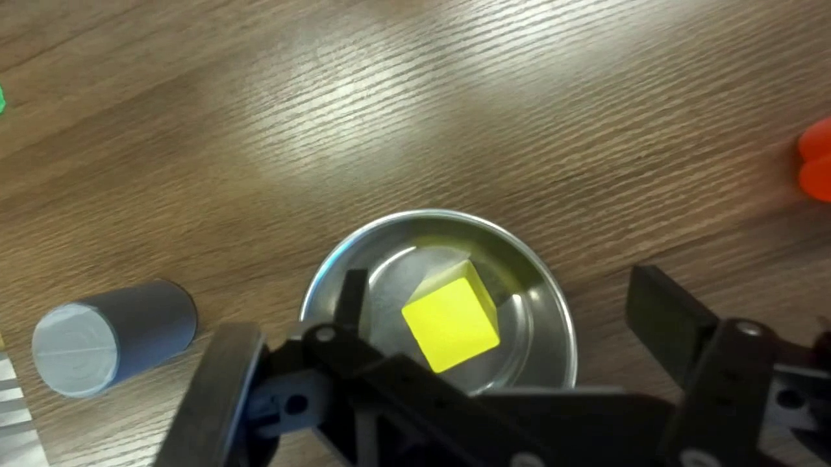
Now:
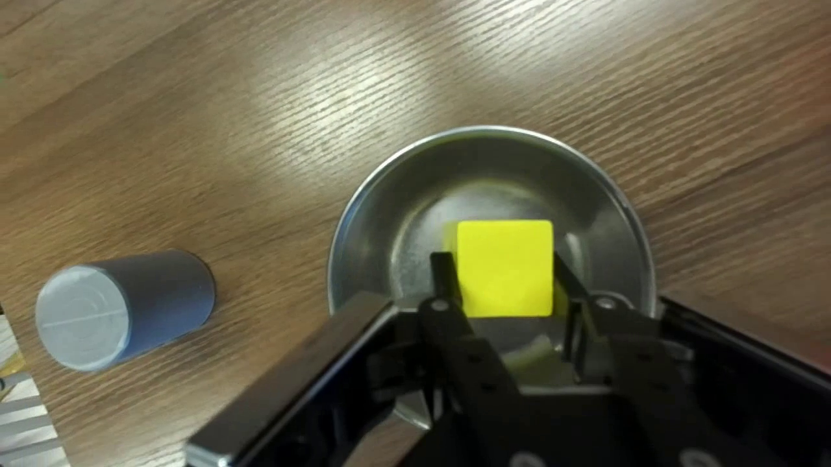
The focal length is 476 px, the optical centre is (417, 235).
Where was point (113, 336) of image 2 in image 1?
[102, 369]
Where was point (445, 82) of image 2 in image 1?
[416, 151]
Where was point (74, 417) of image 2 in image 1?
[57, 425]
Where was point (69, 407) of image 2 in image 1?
[53, 416]
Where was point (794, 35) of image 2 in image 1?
[719, 141]
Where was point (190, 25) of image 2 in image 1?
[189, 77]
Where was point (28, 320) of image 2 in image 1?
[20, 336]
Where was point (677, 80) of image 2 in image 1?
[618, 170]
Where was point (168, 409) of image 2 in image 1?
[146, 423]
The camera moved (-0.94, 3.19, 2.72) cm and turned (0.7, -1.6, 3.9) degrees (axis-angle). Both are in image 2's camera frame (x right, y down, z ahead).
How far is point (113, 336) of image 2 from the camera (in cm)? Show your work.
In image 1: (102, 369)
Lens distortion: small
With the camera's turn undone = (102, 369) rotated by (-0.7, 1.6, -3.9) degrees = (129, 393)
Disparity in y = 393 - 336 = 57 px
Pixels from centre = 393 - 235 = 158 px
Depth = (focal length * move down - pixels from centre * move ahead) / disparity = (476 * 3.19 - 158 * 2.72) / 57 = (1518.44 - 429.76) / 57 = 1088.68 / 57 = 19.1 cm
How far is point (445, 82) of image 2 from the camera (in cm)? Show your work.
In image 1: (416, 151)
Lens distortion: small
With the camera's turn undone = (416, 151) rotated by (-0.7, 1.6, -3.9) degrees = (424, 157)
Disparity in y = 157 - 82 = 75 px
Pixels from centre = 157 - 235 = -78 px
Depth = (focal length * move down - pixels from centre * move ahead) / disparity = (476 * 3.19 - (-78) * 2.72) / 75 = (1518.44 - (-212.16)) / 75 = 1730.6 / 75 = 23.1 cm
